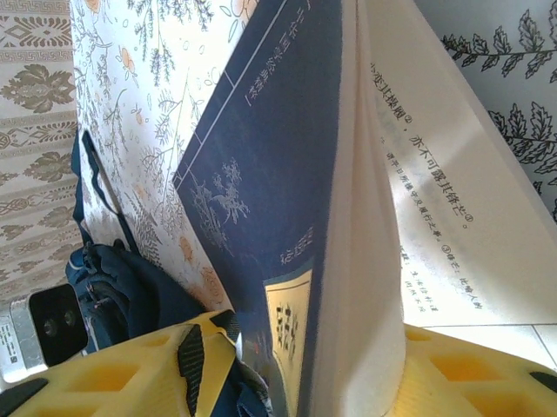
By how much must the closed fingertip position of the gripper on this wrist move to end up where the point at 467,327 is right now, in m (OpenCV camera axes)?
(0.062, 0.005, 0.021)

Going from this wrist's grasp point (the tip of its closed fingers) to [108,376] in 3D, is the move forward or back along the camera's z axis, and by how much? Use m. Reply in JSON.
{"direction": "back", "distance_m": 0.022}

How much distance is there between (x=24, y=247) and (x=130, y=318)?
454 mm

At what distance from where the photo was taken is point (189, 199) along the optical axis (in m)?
0.237

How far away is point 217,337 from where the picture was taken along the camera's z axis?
0.173 m

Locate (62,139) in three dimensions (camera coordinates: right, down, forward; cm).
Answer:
(-29.6, -9.3, 45.5)

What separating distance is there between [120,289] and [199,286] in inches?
3.52

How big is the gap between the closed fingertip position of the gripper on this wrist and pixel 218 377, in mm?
93

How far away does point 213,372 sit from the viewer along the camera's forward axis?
0.165 meters

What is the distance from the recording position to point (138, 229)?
13.87 inches

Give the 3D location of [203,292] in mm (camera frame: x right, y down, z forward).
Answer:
(-64, 69, 278)

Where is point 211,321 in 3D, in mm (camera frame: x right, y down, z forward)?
(-46, 75, 224)

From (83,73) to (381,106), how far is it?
319mm

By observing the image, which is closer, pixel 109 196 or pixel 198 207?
pixel 198 207

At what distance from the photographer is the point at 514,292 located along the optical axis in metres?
0.099

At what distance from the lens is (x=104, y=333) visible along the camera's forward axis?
0.312m

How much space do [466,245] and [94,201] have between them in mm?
474

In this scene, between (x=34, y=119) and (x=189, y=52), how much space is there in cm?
33.6

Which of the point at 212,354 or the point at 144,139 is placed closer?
the point at 212,354

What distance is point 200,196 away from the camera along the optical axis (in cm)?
22.2

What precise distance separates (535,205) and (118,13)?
10.22 inches

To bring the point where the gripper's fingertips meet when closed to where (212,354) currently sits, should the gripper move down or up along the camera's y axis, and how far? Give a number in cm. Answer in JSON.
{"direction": "down", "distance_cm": 3.7}

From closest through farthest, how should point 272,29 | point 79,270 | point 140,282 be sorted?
1. point 272,29
2. point 140,282
3. point 79,270

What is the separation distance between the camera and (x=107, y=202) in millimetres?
407

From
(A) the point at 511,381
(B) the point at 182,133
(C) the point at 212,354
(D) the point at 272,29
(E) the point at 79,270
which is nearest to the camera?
(A) the point at 511,381

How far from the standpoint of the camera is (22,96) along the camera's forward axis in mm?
374
